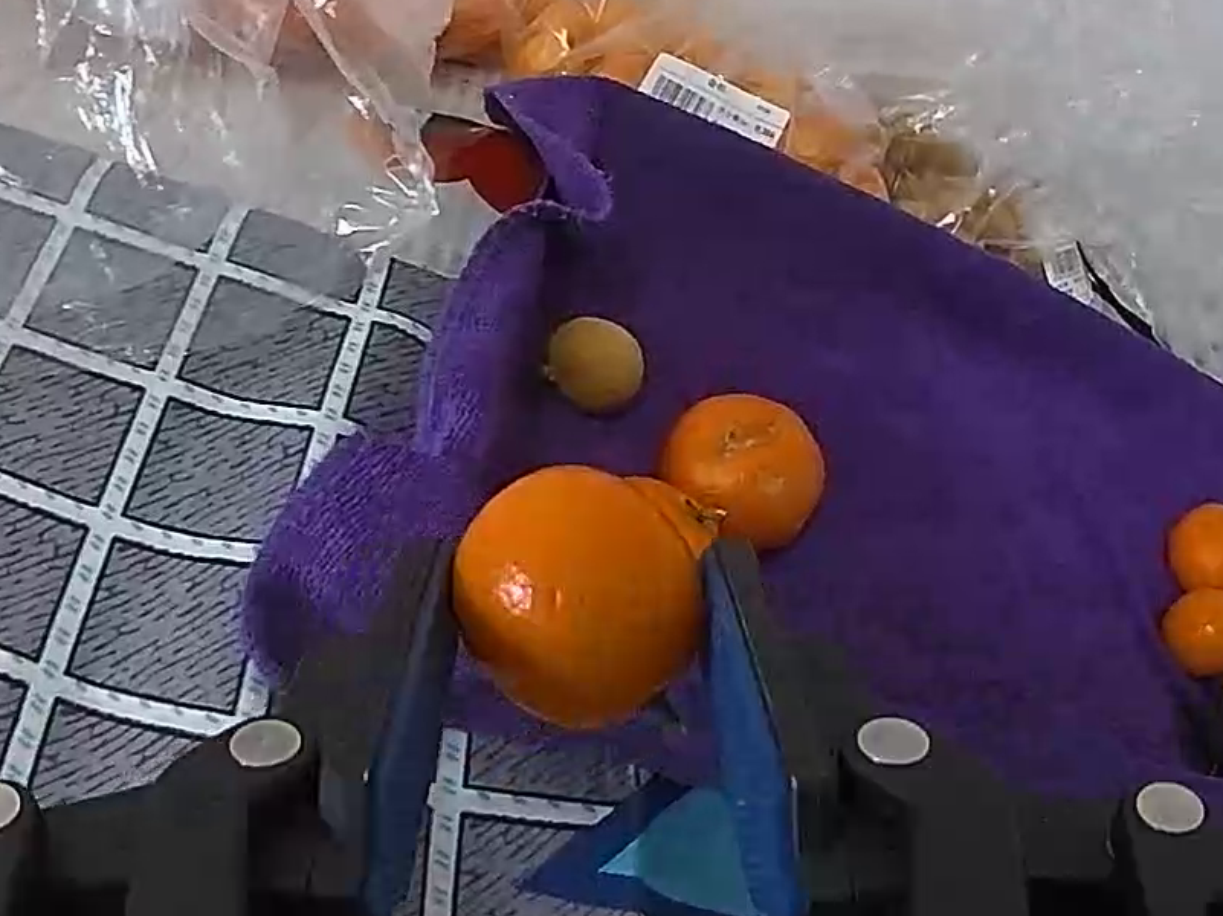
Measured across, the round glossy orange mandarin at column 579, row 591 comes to 3.0 cm.
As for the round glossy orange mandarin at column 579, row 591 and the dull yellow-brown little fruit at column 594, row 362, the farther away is the dull yellow-brown little fruit.
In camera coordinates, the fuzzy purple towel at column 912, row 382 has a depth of 31.2 cm.
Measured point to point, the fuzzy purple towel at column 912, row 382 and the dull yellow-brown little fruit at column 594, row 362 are 13.5 cm apart.
